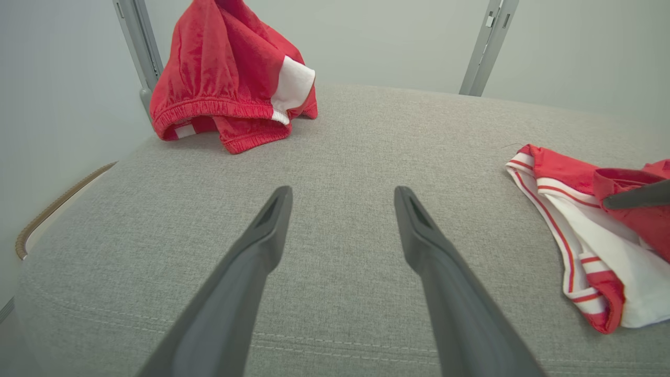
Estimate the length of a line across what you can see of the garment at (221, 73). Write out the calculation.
True size ≈ 15.3 cm
Opposite edges: (166, 63), (314, 92)
Size in the image = √((314 - 166)² + (92 - 63)²) = 151 px
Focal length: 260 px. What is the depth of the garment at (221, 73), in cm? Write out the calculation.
Distance from the camera = focal length × true size / size in the image = 260 × 15.3 / 151 = 26.3 cm
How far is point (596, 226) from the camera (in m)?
0.20
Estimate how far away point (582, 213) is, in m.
0.22
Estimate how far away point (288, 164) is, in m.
0.28
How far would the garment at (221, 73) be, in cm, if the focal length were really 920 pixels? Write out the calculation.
Distance from the camera = focal length × true size / size in the image = 920 × 15.3 / 151 = 93.2 cm
